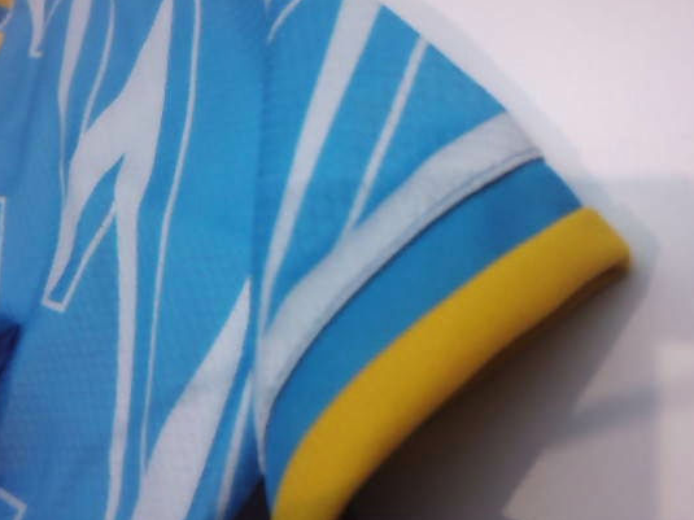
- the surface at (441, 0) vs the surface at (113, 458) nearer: surface at (441, 0)
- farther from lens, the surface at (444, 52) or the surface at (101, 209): surface at (101, 209)
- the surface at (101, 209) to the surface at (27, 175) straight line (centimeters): 4
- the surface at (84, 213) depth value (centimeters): 16
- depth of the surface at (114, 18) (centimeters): 18
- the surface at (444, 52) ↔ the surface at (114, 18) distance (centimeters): 11
